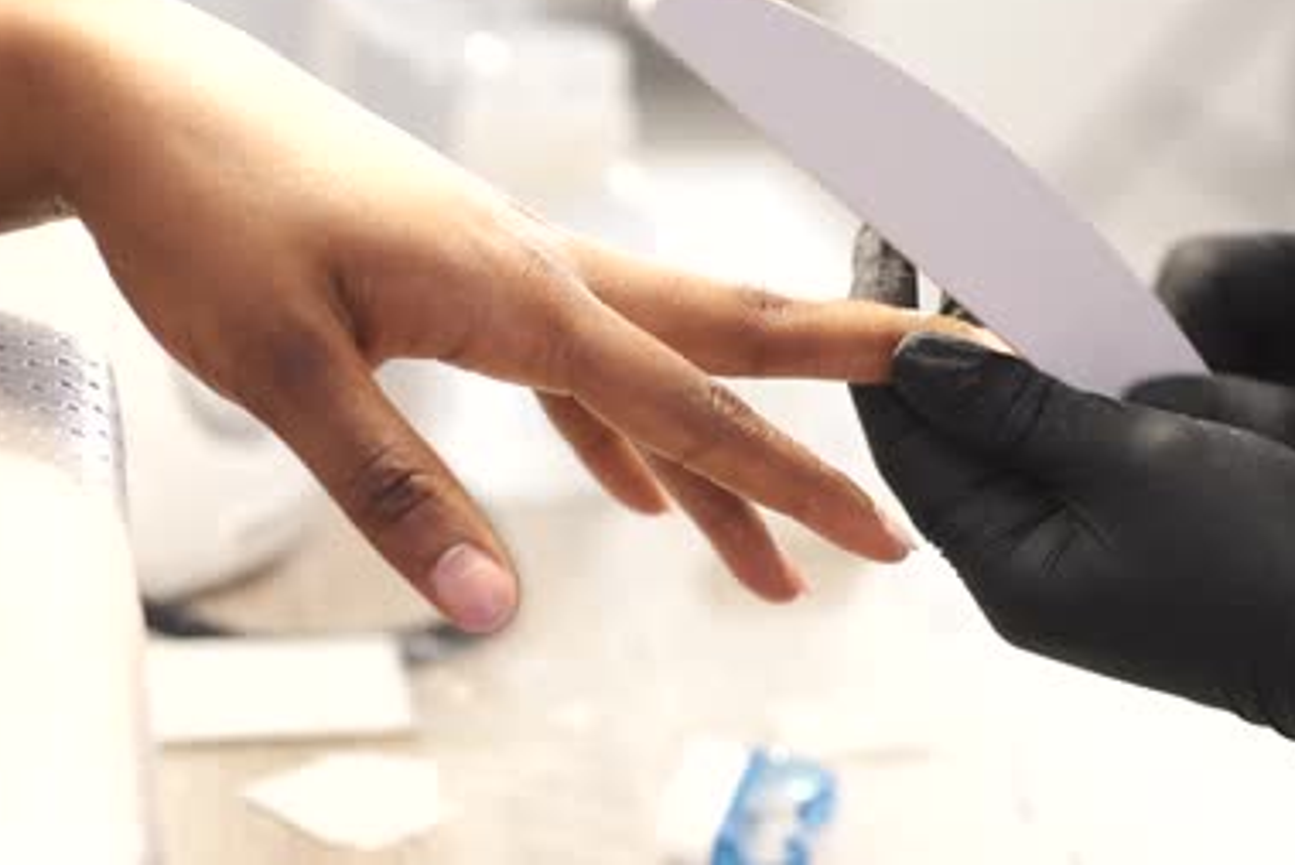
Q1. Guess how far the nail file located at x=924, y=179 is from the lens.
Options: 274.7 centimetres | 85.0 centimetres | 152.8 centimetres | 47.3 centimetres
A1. 85.0 centimetres

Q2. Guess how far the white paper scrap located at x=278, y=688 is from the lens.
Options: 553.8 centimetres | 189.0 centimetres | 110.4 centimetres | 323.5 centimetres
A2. 110.4 centimetres

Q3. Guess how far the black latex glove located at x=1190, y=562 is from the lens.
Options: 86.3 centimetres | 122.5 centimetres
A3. 86.3 centimetres

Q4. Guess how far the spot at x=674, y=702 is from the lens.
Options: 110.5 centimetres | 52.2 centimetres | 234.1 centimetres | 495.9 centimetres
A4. 110.5 centimetres

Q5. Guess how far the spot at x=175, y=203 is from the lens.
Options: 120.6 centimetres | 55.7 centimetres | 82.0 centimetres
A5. 82.0 centimetres

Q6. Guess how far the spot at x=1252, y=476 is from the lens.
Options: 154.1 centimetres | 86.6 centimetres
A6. 86.6 centimetres

